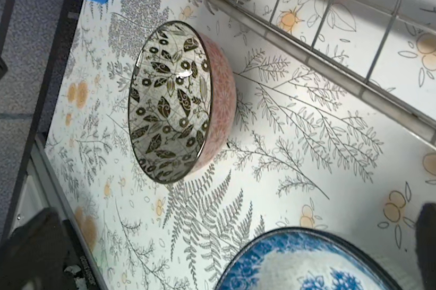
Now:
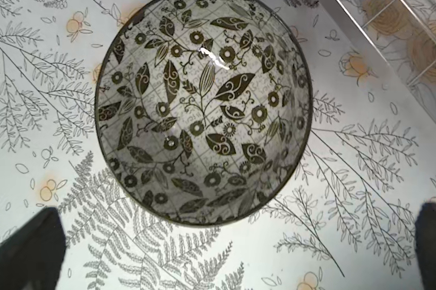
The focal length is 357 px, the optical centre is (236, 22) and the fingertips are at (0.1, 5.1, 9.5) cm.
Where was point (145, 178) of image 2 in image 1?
[165, 166]
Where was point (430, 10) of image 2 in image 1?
out of view
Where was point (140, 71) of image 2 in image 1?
[160, 103]
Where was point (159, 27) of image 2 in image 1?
[155, 70]
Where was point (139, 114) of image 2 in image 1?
[167, 130]
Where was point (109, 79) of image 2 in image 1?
[134, 113]
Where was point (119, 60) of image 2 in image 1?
[138, 100]
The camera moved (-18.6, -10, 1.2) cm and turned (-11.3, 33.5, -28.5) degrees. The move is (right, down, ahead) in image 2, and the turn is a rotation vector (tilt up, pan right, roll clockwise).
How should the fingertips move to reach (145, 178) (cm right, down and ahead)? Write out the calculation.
Same point in image 1: (165, 166)
Lens distortion: small
With the camera's turn undone = (165, 166) rotated by (11.3, -33.5, 28.5) degrees = (-172, 0)
Disparity in x = -172 - 145 = -317 px
Pixels from centre = -172 - 236 = -408 px
Depth = (focal length × move right - pixels from centre × move ahead) / disparity = (357 × (-18.6) - (-408) × 1.2) / (-317) = (-6640.2 - (-489.6)) / (-317) = -6150.6 / (-317) = 19.4 cm
Right of the camera ≈ -5.0 cm
Down from the camera ≈ 7.9 cm
Offset = (right, down, depth) - fingertips = (-5.0, 7.9, 19.4) - (0.1, 5.1, 9.5) = (-5.1, 2.8, 9.9) cm
If I closed now, would that point be between the fingertips? no
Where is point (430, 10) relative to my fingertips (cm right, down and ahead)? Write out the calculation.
Same point in image 1: out of view, so can't triangulate
Estimated depth ≈ 24.3 cm
Right of the camera = (x - centre x) × depth / focal length = (430 - 236) × 24.3 / 357 = 13.2 cm
Down from the camera = (y - centre y) × depth / focal length = (10 - 22) × 24.3 / 357 = -0.8 cm
Offset = (right, down, depth) - fingertips = (13.2, -0.8, 24.3) - (0.1, 5.1, 9.5) = (13.1, -5.9, 14.8) cm
If I closed now, would that point be between the fingertips? no
